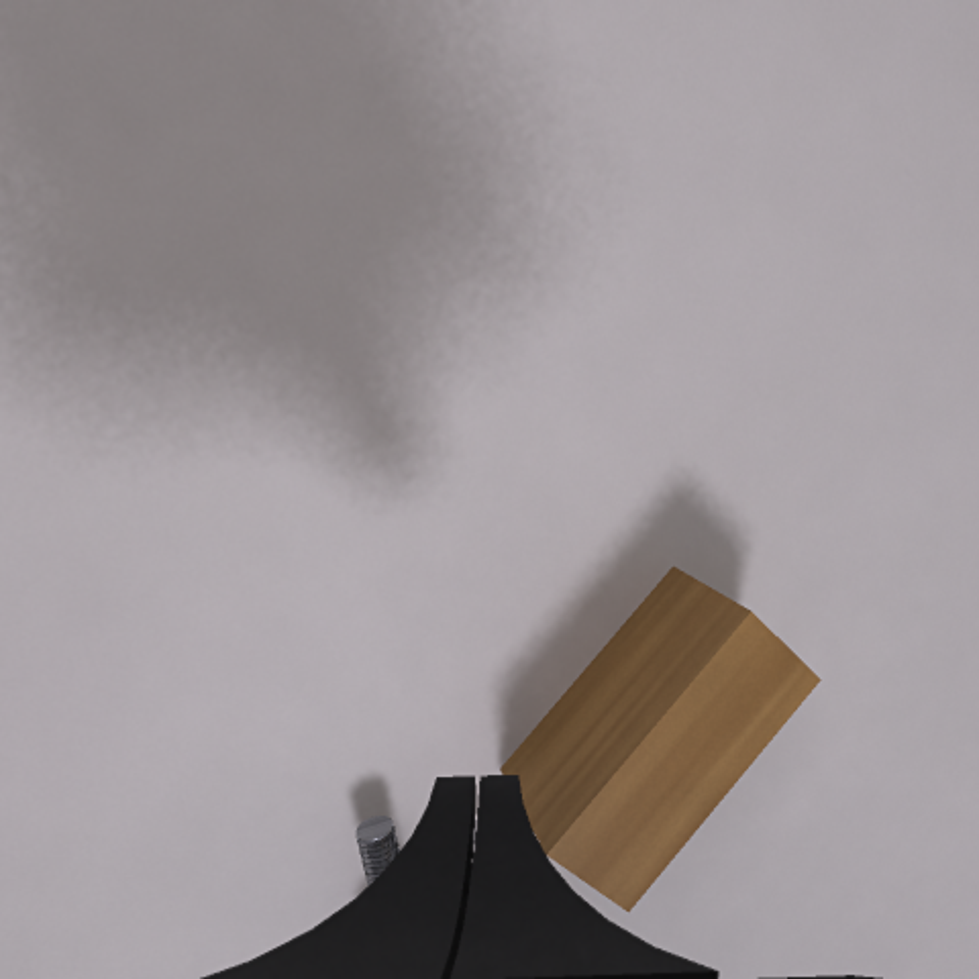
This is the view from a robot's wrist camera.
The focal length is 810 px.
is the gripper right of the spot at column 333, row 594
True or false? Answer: True
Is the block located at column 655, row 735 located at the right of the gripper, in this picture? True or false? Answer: True
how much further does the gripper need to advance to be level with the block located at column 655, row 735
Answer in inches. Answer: 1.4
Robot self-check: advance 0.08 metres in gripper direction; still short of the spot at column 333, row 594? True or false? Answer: False
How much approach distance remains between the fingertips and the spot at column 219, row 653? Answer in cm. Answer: 4.2
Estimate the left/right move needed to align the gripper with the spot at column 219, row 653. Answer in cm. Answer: 5.2 left
